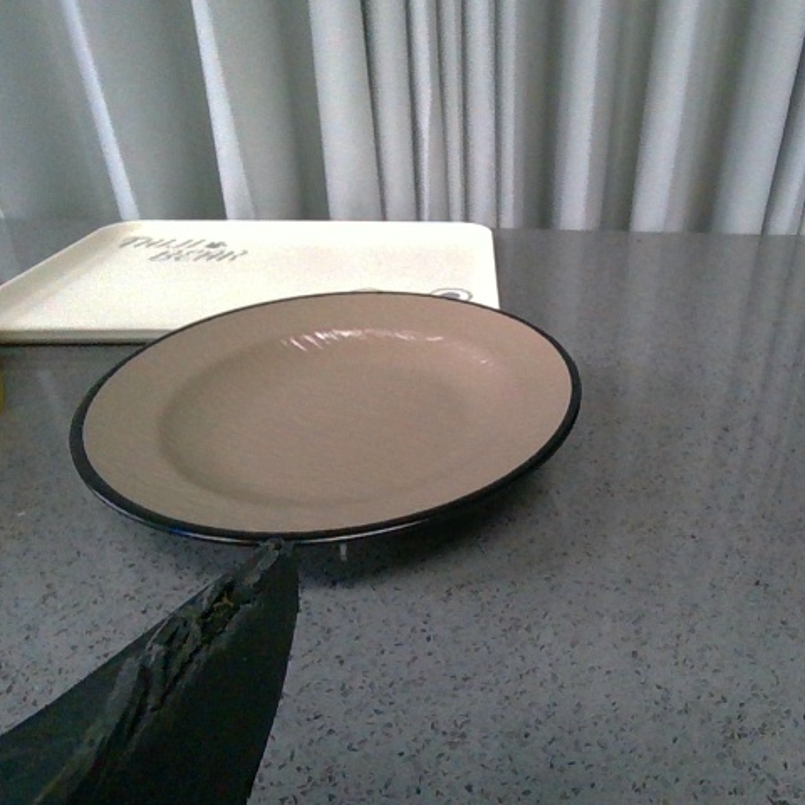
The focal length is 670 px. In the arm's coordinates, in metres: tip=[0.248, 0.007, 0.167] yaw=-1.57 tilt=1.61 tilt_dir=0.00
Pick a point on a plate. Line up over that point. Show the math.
Plate: at (321, 418)
Where the gripper would land: below the image
Offset right in the image ~ -0.102 m
Offset up in the image ~ 0.222 m
Image right, in the arm's axes = (cos(yaw), sin(yaw)) = (cos(-1.57), sin(-1.57)) = (0.001, -1.000)
Image up, in the arm's axes = (-sin(yaw), cos(yaw)) = (1.000, 0.001)
Move = offset right * image right + offset up * image up = -0.102 * (0.001, -1.000) + 0.222 * (1.000, 0.001) = (0.222, 0.102) m
Goal = tip + move = (0.248, 0.007) + (0.222, 0.102) = (0.470, 0.109) m
Length of the move = sqrt(0.222**2 + 0.102**2) = 0.244 m
Lined up to begin with (within 0.02 m)? 0.244 >= 0.02, so no
